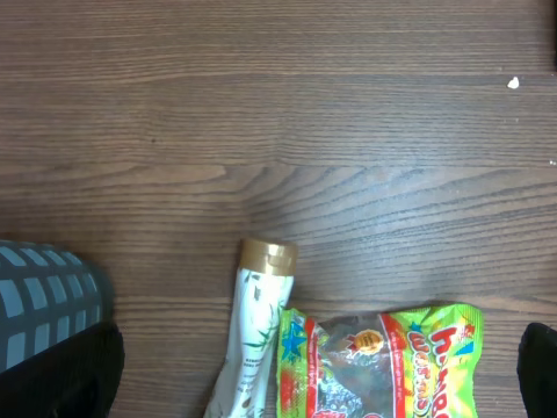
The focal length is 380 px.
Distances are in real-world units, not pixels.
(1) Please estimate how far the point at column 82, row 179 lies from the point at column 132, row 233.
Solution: It's about 71 millimetres.
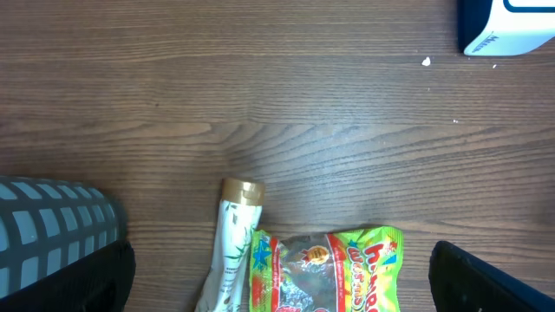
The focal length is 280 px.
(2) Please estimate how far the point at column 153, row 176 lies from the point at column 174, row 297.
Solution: It's about 151 millimetres.
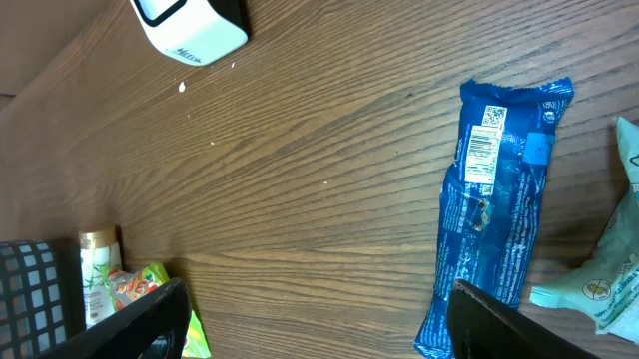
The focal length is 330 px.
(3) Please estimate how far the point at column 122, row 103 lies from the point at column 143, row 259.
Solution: It's about 233 millimetres.
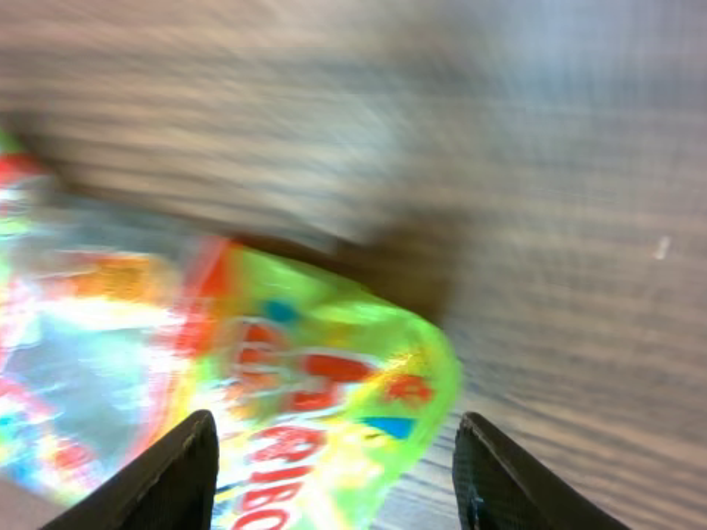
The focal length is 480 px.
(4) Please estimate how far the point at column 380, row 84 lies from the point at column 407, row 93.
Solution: It's about 8 millimetres.
